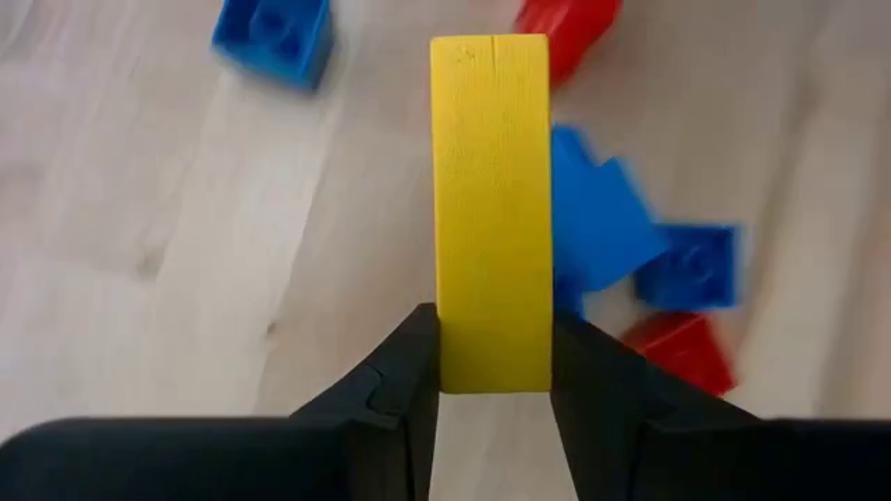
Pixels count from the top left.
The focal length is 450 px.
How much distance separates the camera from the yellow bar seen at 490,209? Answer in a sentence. Seen from the camera, the yellow bar seen at 490,209 lies at a depth of 9.5cm.
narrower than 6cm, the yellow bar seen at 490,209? Yes.
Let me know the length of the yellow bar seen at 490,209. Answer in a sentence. The estimated length of the yellow bar seen at 490,209 is 7.5cm.
